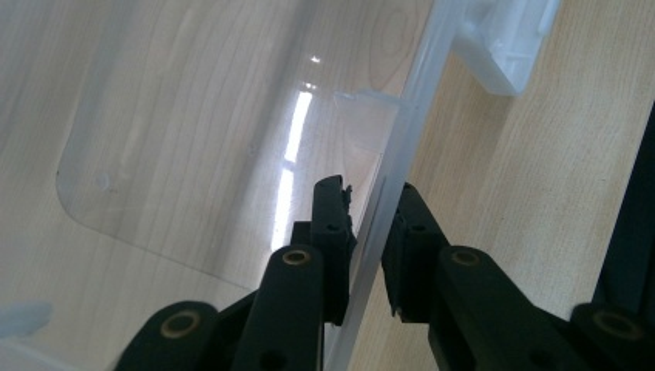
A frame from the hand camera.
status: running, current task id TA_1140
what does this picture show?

a black two-fingered gripper has its fingers on either side of the edge of a clear plastic container.

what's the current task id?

TA_1140

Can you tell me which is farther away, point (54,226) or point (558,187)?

point (54,226)

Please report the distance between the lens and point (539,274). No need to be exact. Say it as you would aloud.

seventeen centimetres

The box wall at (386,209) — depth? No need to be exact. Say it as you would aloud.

nine centimetres

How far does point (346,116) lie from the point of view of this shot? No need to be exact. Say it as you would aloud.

eighteen centimetres

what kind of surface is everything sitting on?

a light wood-grain surface

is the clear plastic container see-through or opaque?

it's see-through.

